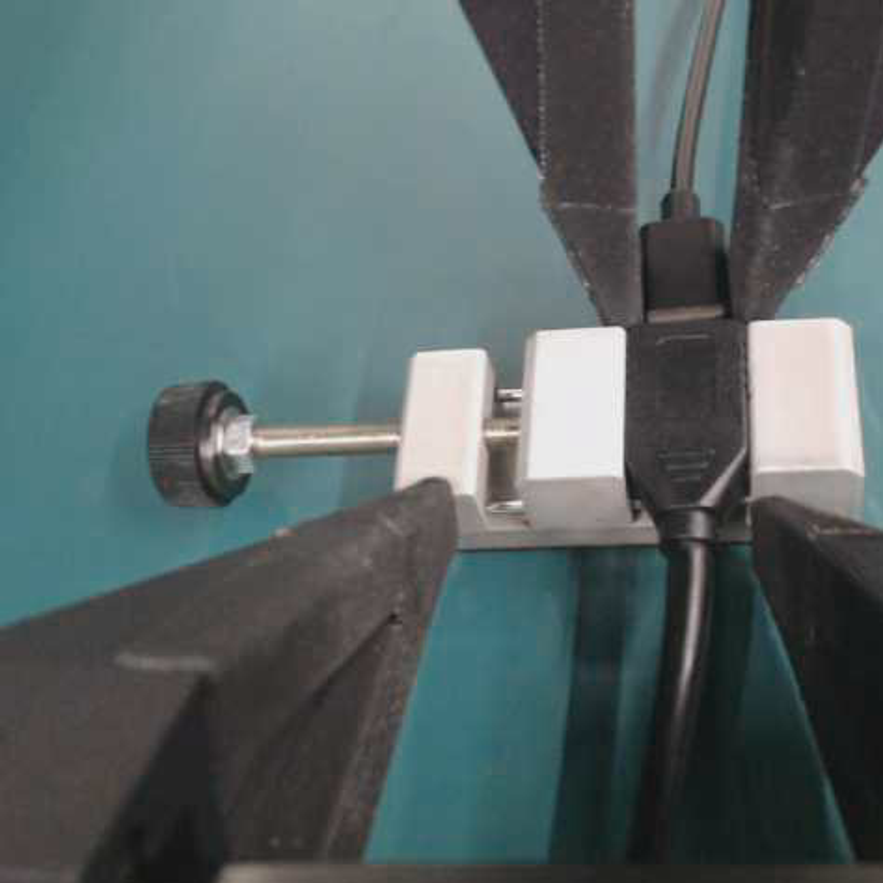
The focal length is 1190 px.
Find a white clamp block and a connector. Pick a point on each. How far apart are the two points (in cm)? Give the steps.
White clamp block: pixel (803, 410), depth ~ 16.1 cm
Connector: pixel (686, 399), depth ~ 16.4 cm
Difference in the image plane ~ 1.6 cm
Depth difference = 16.4 - 16.1 = 0.3 cm
Distance = sqrt(difference in the image plane**2 + depth difference**2) = sqrt(1.6**2 + 0.3**2) = 1.6 cm
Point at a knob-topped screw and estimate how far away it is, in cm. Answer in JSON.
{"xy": [196, 444], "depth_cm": 16.8}
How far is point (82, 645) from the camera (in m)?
0.094
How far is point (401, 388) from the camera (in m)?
0.197
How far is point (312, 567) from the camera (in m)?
0.120
